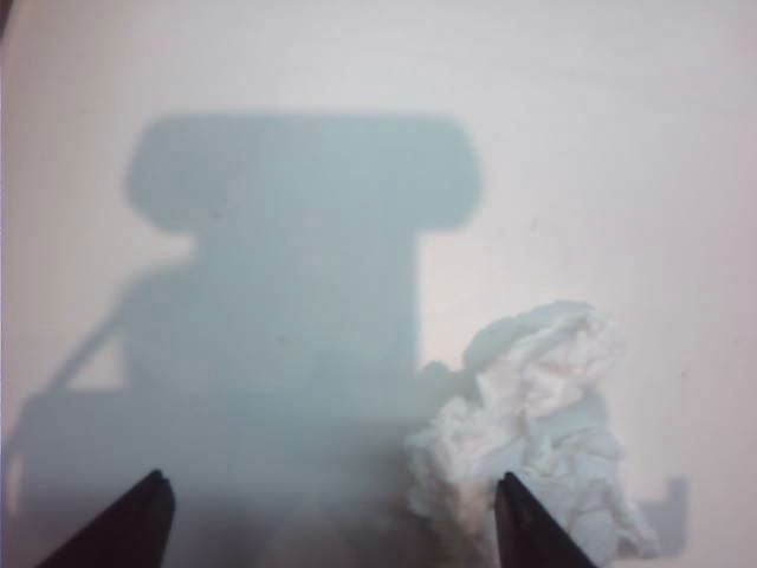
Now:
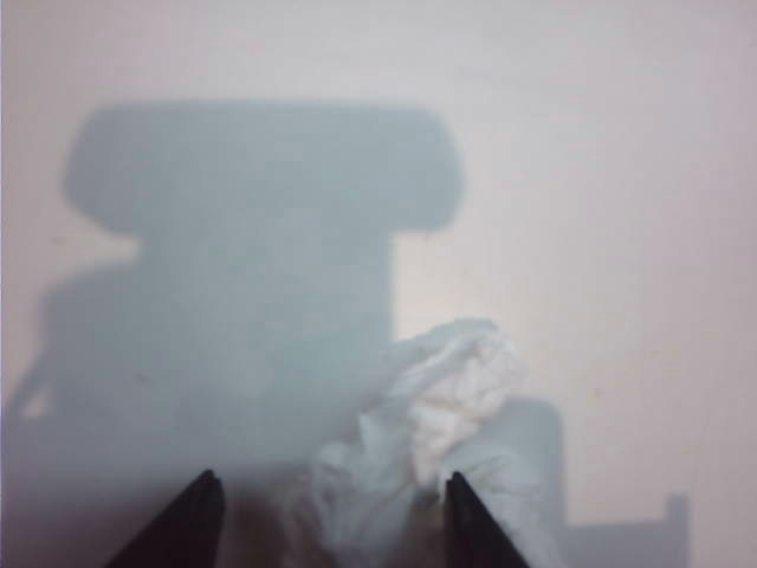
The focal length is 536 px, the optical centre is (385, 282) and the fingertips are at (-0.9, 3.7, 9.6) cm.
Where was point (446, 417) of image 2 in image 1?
[557, 380]
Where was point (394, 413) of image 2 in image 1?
[508, 375]
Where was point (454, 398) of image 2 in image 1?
[566, 363]
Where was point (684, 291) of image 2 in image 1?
out of view
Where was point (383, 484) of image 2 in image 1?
[495, 438]
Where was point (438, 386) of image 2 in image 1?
[551, 353]
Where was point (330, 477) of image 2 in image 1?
[456, 424]
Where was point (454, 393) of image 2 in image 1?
[566, 359]
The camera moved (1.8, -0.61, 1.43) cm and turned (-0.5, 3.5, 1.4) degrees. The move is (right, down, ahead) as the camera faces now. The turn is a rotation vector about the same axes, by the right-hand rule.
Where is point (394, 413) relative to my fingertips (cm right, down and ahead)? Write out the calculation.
Match in image 1: (508, 375)
Lens distortion: small
Without the rotation = (508, 375) rotated by (0.5, -3.5, -1.4) degrees = (476, 366)
Parallax in x = 476 − 394 = 82 px
Pixels from centre = 476 − 385 = 91 px
Depth = (focal length × move right − pixels from centre × move ahead) ÷ parallax = (536 × 1.8 − 91 × 1.43) ÷ 82 = (964.8 − 130.13) ÷ 82 = 834.67 ÷ 82 = 10.2 cm
Right of the camera = (x − centre x) × depth ÷ focal length = (394 − 385) × 10.2 ÷ 536 = 0.2 cm
Down from the camera = (y − centre y) × depth ÷ focal length = (413 − 282) × 10.2 ÷ 536 = 2.5 cm
Offset = (right, down, depth) − fingertips = (0.2, 2.5, 10.2) − (-0.9, 3.7, 9.6) = (1.1, -1.2, 0.6) cm
Would the fingertips close on that exact spot? maybe
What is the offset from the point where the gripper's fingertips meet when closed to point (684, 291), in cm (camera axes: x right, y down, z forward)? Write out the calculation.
Match in image 1: out of view, so can't triangulate
Depth ≈ 12.4 cm
Right of the camera = (x − centre x) × depth ÷ focal length = (684 − 385) × 12.4 ÷ 536 = 6.9 cm
Down from the camera = (y − centre y) × depth ÷ focal length = (291 − 282) × 12.4 ÷ 536 = 0.2 cm
Offset = (right, down, depth) − fingertips = (6.9, 0.2, 12.4) − (-0.9, 3.7, 9.6) = (7.8, -3.5, 2.8) cm
Would the fingertips close on that exact spot? no
